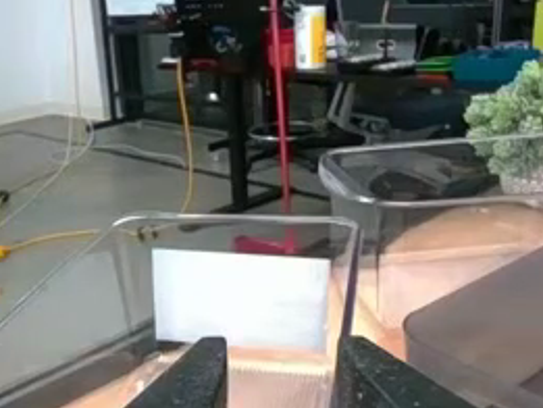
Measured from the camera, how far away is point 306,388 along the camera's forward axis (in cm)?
40.4

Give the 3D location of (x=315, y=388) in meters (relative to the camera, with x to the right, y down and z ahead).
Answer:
(0.025, 0.111, 0.404)

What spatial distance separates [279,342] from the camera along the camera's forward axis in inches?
16.81

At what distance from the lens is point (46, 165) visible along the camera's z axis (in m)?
3.978

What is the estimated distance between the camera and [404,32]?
236.1 cm

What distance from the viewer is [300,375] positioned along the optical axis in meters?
0.416

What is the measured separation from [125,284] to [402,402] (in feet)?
1.195

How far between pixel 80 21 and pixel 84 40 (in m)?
0.126

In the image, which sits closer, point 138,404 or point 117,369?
point 138,404

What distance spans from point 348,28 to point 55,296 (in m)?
2.335

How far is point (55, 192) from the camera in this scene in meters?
3.557

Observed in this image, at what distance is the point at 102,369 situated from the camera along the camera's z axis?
40.6 centimetres

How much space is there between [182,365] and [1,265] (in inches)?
111.47

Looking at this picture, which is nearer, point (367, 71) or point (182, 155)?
point (367, 71)

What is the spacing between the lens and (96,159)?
164.30 inches

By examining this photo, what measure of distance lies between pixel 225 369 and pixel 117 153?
4252 mm

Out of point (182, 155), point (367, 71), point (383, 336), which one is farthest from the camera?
point (182, 155)

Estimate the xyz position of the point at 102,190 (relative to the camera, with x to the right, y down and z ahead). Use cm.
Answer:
(-91.3, -7.1, 357.4)

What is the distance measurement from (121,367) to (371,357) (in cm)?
35.2

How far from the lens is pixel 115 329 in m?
0.418

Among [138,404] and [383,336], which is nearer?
[138,404]

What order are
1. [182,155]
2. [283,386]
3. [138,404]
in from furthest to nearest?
[182,155]
[283,386]
[138,404]

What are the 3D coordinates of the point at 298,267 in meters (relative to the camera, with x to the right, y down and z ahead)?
(0.016, 0.039, 0.416)
